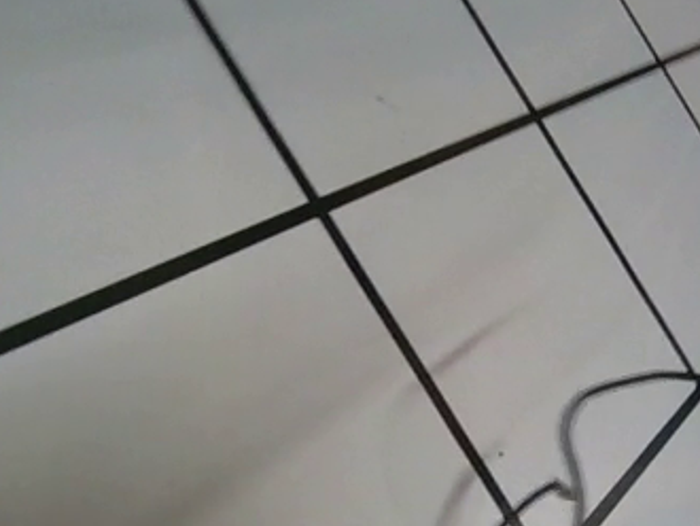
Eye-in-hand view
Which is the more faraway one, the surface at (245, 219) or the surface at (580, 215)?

The surface at (580, 215).

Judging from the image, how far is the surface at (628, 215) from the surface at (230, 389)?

163 mm.

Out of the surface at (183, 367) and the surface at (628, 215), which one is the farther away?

The surface at (628, 215).

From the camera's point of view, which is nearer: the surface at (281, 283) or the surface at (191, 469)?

The surface at (191, 469).

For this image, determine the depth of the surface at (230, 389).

161 mm.

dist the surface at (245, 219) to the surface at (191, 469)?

56 mm.

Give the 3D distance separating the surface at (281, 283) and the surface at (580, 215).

115 mm.

